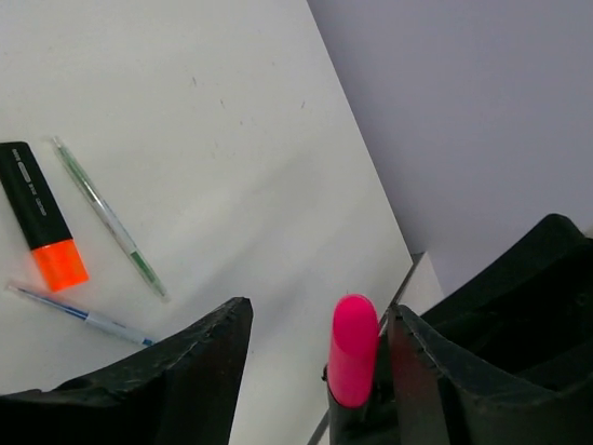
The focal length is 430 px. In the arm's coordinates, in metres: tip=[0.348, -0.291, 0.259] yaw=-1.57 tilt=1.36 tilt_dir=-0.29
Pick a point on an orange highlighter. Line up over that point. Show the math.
Orange highlighter: at (42, 221)
Where the gripper would land: (316, 310)
Error right in the picture: about -0.024 m
Error up in the picture: about 0.085 m
Picture right, in the arm's axes = (cos(yaw), sin(yaw)) = (cos(-1.57), sin(-1.57)) = (0.001, -1.000)
Picture up, in the arm's axes = (-sin(yaw), cos(yaw)) = (1.000, 0.001)
Move = error right * picture right + error up * picture up = -0.024 * (0.001, -1.000) + 0.085 * (1.000, 0.001) = (0.085, 0.024) m
New position = tip + move = (0.348, -0.291) + (0.085, 0.024) = (0.433, -0.267) m
Distance to move = sqrt(0.085^2 + 0.024^2) = 0.088 m
Lined up before the move (within 0.02 m)? 0.088 >= 0.02, so no
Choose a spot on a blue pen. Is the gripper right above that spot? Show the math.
Blue pen: at (94, 319)
Where the gripper would land: (316, 310)
Error right in the picture: about 0.028 m (measured parallel to the ground, though from here the point appears left of the landing spot)
Error up in the picture: about 0.029 m (measured parallel to the ground, though from here the point appears below the landing spot)
Picture right, in the arm's axes = (cos(yaw), sin(yaw)) = (cos(-1.57), sin(-1.57)) = (0.001, -1.000)
Picture up, in the arm's axes = (-sin(yaw), cos(yaw)) = (1.000, 0.001)
Move = error right * picture right + error up * picture up = 0.028 * (0.001, -1.000) + 0.029 * (1.000, 0.001) = (0.029, -0.028) m
New position = tip + move = (0.348, -0.291) + (0.029, -0.028) = (0.377, -0.319) m
Distance to move = sqrt(0.029^2 + (-0.028)^2) = 0.040 m
Lined up (within 0.02 m)? 0.040 >= 0.02, so no
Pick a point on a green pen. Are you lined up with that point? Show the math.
Green pen: at (76, 170)
Where the gripper would land: (316, 310)
Error right in the picture: about -0.009 m
Error up in the picture: about 0.137 m
Picture right, in the arm's axes = (cos(yaw), sin(yaw)) = (cos(-1.57), sin(-1.57)) = (0.001, -1.000)
Picture up, in the arm's axes = (-sin(yaw), cos(yaw)) = (1.000, 0.001)
Move = error right * picture right + error up * picture up = -0.009 * (0.001, -1.000) + 0.137 * (1.000, 0.001) = (0.137, 0.009) m
New position = tip + move = (0.348, -0.291) + (0.137, 0.009) = (0.485, -0.282) m
Distance to move = sqrt(0.137^2 + 0.009^2) = 0.137 m
Lined up (within 0.02 m)? 0.137 >= 0.02, so no
